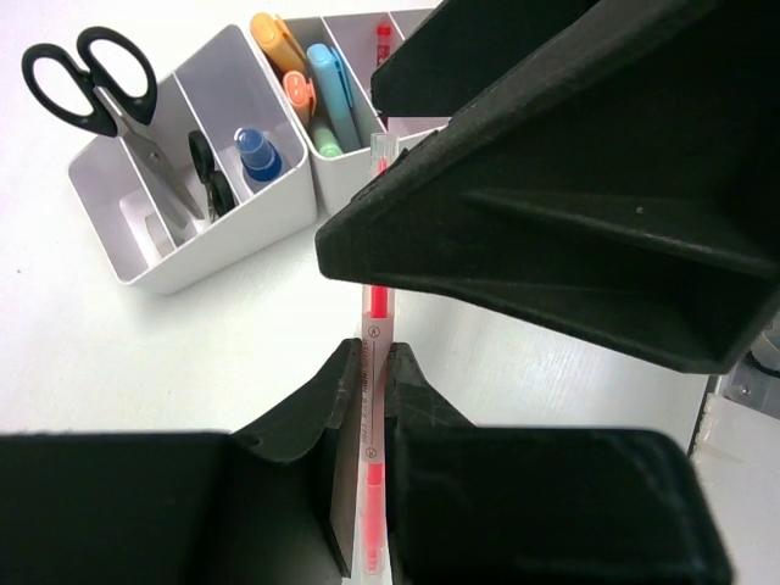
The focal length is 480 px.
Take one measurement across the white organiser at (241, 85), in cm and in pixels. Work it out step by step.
True span ≈ 14.4 cm
Edges: (218, 33), (312, 222)
Span in the image = √((312 − 218)² + (222 − 33)²) = 211 px
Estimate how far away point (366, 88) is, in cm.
39.5
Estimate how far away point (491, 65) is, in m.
0.143
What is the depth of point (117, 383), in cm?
36.7
